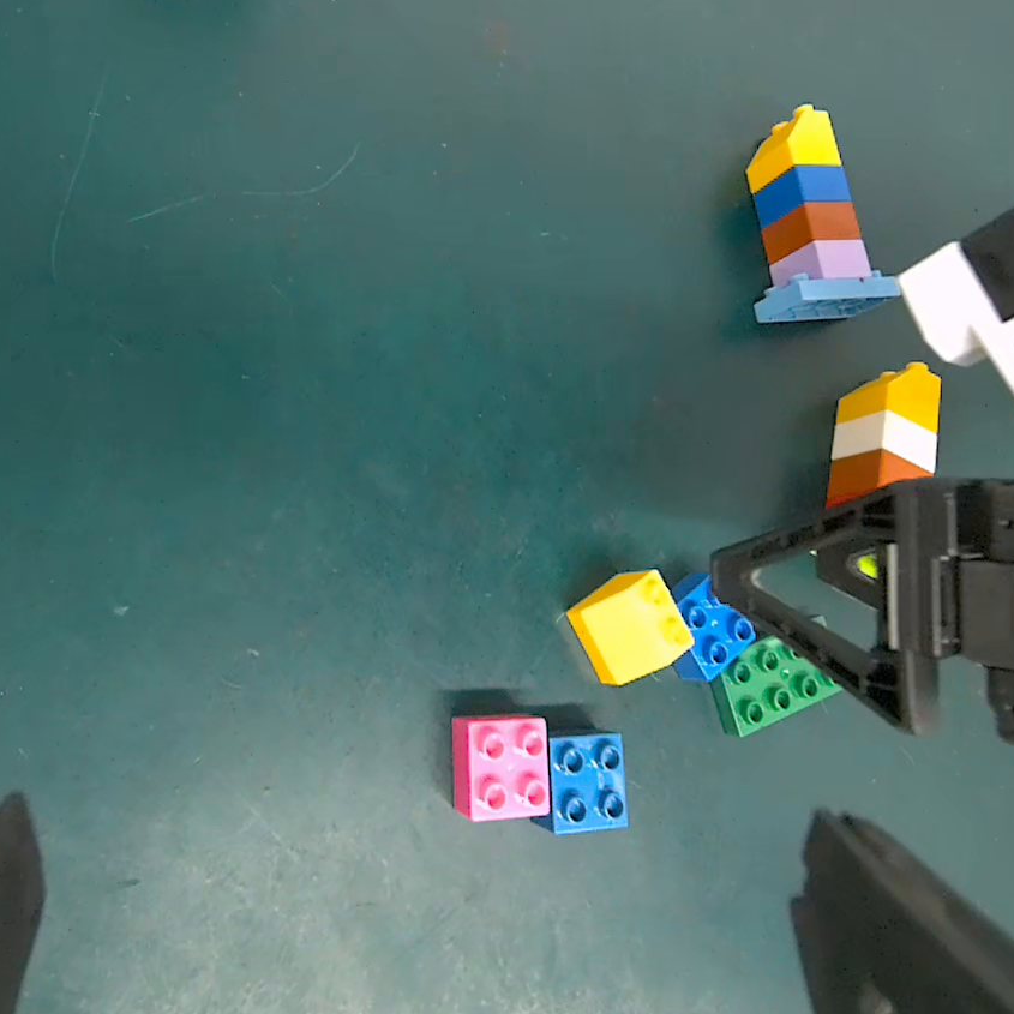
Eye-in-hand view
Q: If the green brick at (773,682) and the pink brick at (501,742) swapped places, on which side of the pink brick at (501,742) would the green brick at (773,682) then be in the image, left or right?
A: left
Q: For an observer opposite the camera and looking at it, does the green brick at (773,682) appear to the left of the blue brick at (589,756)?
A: yes
